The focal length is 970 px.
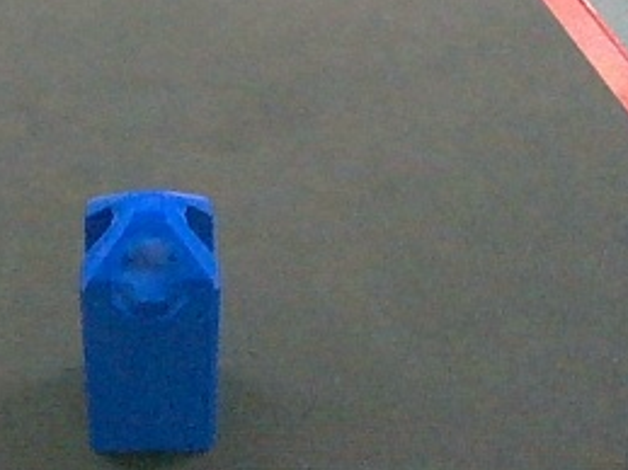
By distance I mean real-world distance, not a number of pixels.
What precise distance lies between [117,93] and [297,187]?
0.456 feet

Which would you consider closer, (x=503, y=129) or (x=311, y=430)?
(x=311, y=430)

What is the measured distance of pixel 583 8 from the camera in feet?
2.37

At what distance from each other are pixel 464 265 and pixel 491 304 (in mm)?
28

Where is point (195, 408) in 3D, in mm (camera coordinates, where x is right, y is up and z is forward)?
(-42, -59, 338)

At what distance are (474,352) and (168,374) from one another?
0.14m

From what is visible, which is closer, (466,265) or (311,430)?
(311,430)

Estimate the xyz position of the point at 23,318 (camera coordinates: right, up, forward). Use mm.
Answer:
(-123, -36, 401)

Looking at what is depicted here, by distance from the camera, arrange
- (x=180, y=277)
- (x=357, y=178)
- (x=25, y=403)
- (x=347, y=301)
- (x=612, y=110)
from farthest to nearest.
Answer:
(x=612, y=110)
(x=357, y=178)
(x=347, y=301)
(x=25, y=403)
(x=180, y=277)

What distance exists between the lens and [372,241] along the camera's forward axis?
1.552 feet

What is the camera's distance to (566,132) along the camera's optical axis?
578 millimetres

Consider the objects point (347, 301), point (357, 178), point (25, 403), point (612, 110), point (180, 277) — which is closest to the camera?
point (180, 277)

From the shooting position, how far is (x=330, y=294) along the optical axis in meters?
0.44

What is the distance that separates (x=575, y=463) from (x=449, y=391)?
51 mm

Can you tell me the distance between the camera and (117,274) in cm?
30.5

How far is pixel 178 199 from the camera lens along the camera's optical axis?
32.7 cm

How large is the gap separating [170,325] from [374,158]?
24.6 centimetres

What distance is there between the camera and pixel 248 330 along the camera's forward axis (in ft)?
1.35

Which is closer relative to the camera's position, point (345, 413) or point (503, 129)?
point (345, 413)

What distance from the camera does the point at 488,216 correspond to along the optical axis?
50.0cm

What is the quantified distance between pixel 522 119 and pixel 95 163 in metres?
0.25

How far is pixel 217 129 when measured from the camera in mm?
543

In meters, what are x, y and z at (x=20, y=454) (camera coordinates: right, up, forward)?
(-0.105, -0.079, 0.345)
